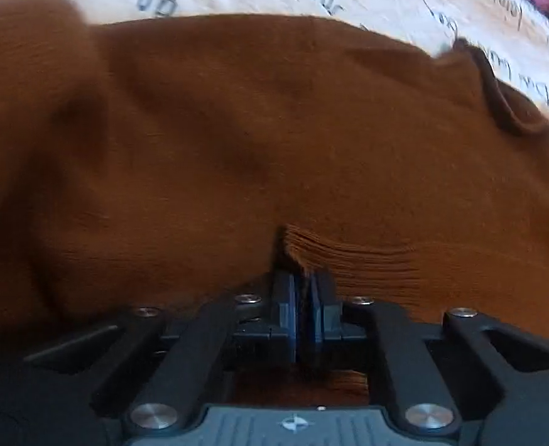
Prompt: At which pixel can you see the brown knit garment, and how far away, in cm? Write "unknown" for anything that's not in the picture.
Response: [300, 151], 16.1 centimetres

